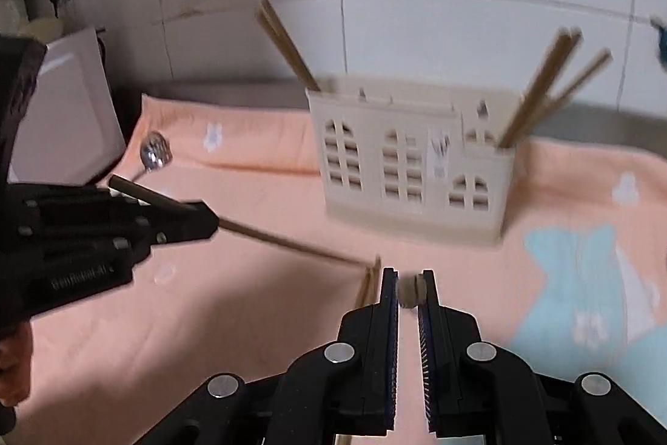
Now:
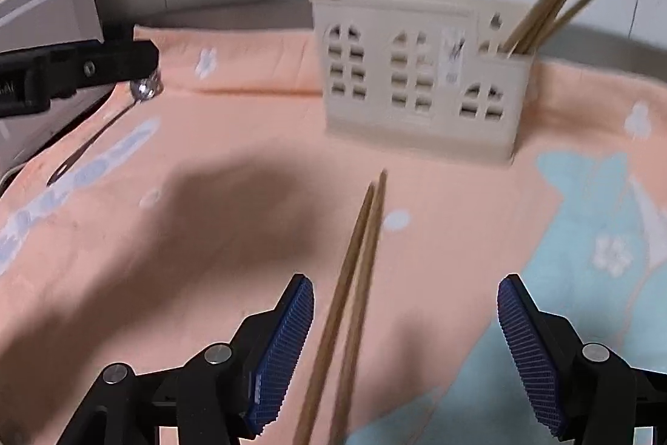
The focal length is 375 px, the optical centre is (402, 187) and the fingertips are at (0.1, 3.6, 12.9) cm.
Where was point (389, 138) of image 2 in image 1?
[385, 223]
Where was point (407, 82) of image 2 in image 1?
[398, 175]
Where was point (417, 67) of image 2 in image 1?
[407, 162]
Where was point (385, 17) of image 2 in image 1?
[375, 116]
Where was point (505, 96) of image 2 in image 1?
[490, 187]
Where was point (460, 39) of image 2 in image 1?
[445, 138]
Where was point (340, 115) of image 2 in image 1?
[338, 200]
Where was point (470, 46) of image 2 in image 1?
[455, 143]
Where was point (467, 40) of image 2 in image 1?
[452, 138]
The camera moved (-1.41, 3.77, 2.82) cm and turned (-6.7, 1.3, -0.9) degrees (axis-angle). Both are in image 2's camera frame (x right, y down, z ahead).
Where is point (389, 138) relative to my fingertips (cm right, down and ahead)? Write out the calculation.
Match in image 1: (385, 223)
Lens distortion: small
Corrected for the turn = (385, 223) rotated by (6.7, -1.3, 0.9) degrees = (376, 179)
Shift in y = 179 − 138 = 41 px
Pixels from centre = 179 − 187 = -8 px
Depth = (focal length × move down − pixels from centre × move ahead) / shift = (375 × 3.77 − (-8) × 2.82) / 41 = (1413.75 − (-22.56)) / 41 = 1436.31 / 41 = 35.0 cm
Right of the camera = (x − centre x) × depth / focal length = (389 − 402) × 35.0 / 375 = -1.2 cm
Down from the camera = (y − centre y) × depth / focal length = (138 − 187) × 35.0 / 375 = -4.6 cm
From the fingertips = (right, down, depth) − fingertips = (-1.2, -4.6, 35.0) − (0.1, 3.6, 12.9) = (-1.3, -8.2, 22.1) cm
If I closed now, would that point be between the fingertips? no
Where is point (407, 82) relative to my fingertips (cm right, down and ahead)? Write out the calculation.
Match in image 1: (398, 175)
Lens distortion: small
Corrected for the turn = (398, 175) rotated by (6.7, -1.3, 0.9) degrees = (390, 131)
Shift in y = 131 − 82 = 49 px
Pixels from centre = 131 − 187 = -56 px
Depth = (focal length × move down − pixels from centre × move ahead) / shift = (375 × 3.77 − (-56) × 2.82) / 49 = (1413.75 − (-157.92)) / 49 = 1571.67 / 49 = 32.1 cm
Right of the camera = (x − centre x) × depth / focal length = (407 − 402) × 32.1 / 375 = 0.4 cm
Down from the camera = (y − centre y) × depth / focal length = (82 − 187) × 32.1 / 375 = -9.0 cm
From the fingertips = (right, down, depth) − fingertips = (0.4, -9.0, 32.1) − (0.1, 3.6, 12.9) = (0.3, -12.6, 19.2) cm
If I closed now, would that point be between the fingertips? no
